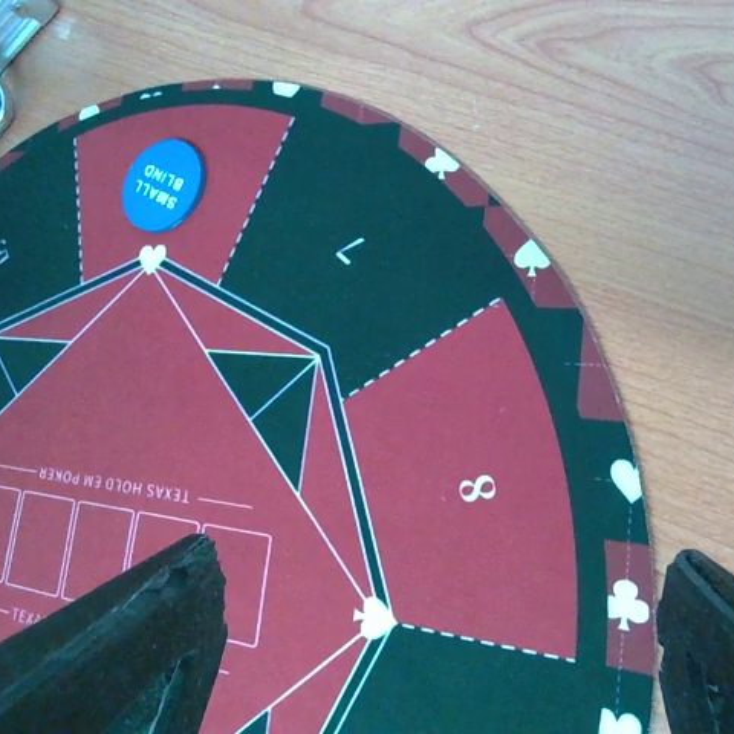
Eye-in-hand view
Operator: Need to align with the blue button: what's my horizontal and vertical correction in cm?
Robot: 14.2 cm to the left, 1.7 cm up.
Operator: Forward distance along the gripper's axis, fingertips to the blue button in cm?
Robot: 23.6 cm.
